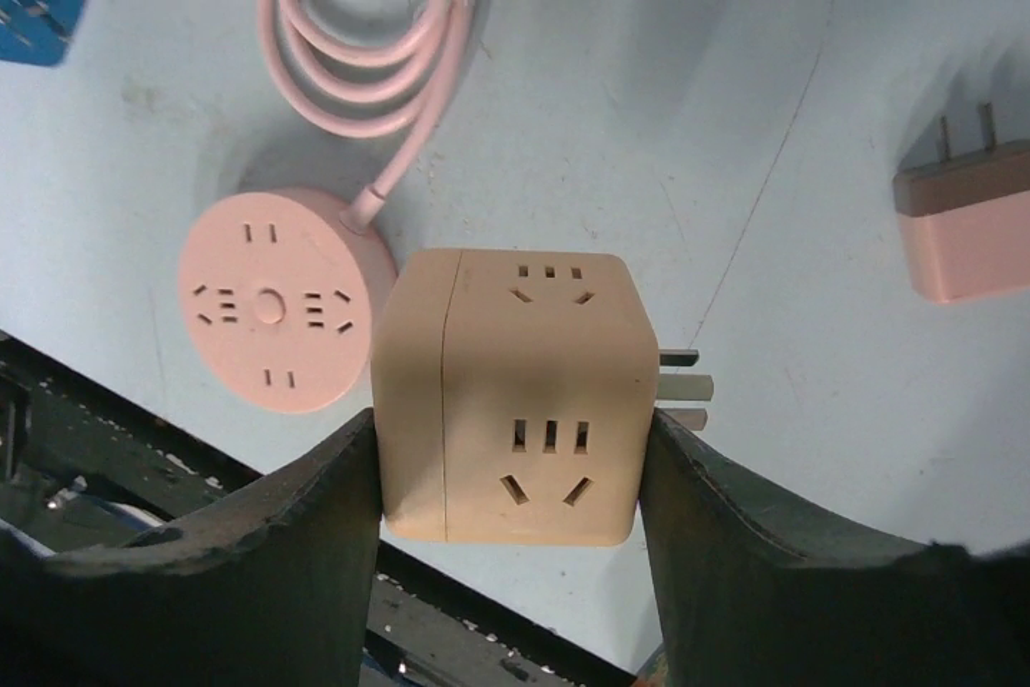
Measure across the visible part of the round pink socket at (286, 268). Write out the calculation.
Physical span ≈ 10.3 cm
Edges: (244, 398), (313, 190)
Span in the image = √((313 − 244)² + (398 − 190)²) = 219 px
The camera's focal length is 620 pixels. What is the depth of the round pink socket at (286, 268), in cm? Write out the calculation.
Depth = focal length × physical span / span in the image = 620 × 10.3 / 219 = 29.2 cm
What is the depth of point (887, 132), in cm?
21.5
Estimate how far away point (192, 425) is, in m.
0.344
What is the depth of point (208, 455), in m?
0.350
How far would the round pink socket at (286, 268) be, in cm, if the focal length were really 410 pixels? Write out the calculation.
Depth = focal length × physical span / span in the image = 410 × 10.3 / 219 = 19.3 cm
